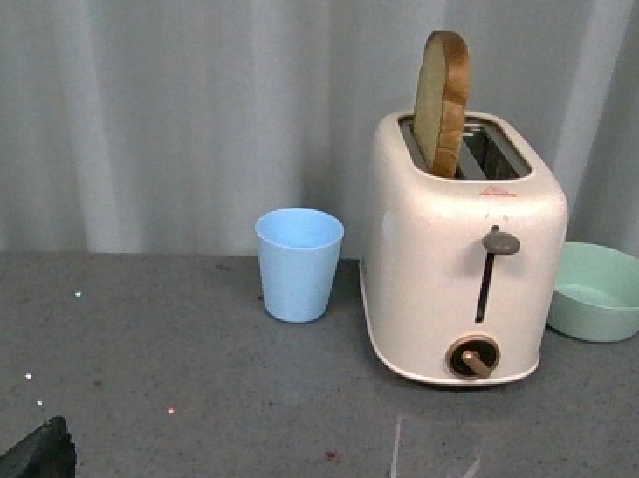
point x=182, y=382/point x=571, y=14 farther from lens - point x=571, y=14
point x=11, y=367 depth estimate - 55 centimeters
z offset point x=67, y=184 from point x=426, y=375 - 18 centimeters
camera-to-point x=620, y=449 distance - 50 centimeters
